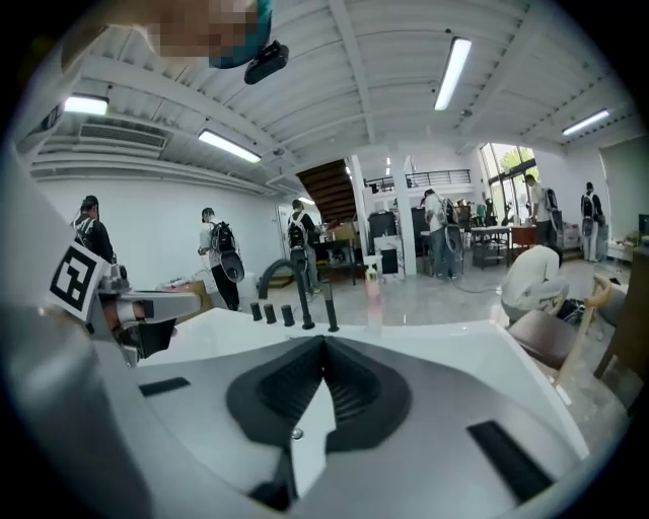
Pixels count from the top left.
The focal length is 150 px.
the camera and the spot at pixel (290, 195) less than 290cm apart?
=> no
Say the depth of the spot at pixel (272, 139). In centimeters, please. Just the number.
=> 220.9
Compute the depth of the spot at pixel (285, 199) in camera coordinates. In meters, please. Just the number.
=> 4.941
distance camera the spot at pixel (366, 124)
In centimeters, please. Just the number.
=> 202.2
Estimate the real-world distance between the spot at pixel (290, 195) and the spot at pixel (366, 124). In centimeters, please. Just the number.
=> 327.1
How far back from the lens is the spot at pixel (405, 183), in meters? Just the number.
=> 2.560
